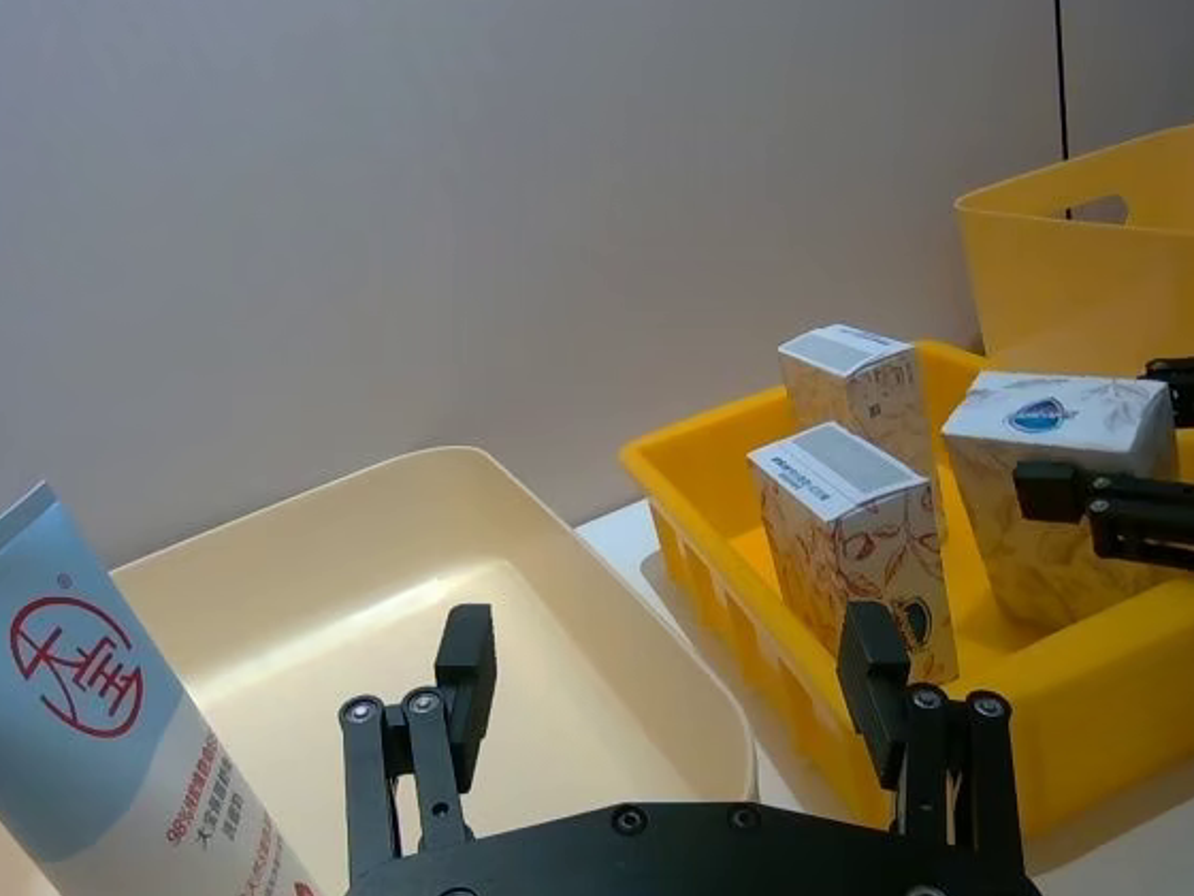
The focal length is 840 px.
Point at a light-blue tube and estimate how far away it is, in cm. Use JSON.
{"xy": [131, 790], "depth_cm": 19.9}
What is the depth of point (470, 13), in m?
0.411
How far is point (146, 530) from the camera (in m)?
0.433
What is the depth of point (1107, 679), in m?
0.217
